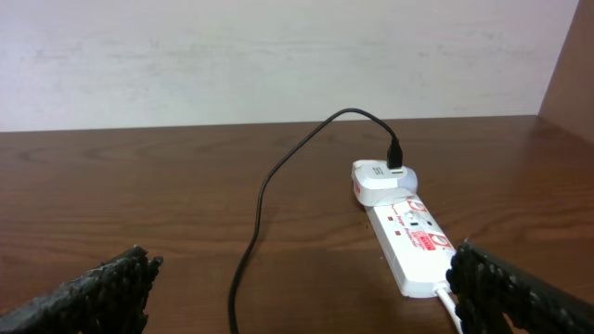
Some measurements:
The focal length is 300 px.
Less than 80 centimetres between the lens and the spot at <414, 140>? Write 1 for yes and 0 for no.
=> 1
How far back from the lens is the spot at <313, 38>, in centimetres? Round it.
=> 54 centimetres
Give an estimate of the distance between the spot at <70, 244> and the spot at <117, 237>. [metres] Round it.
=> 0.05 metres
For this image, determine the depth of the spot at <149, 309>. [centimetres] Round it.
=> 27 centimetres
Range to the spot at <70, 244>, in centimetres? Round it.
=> 34 centimetres
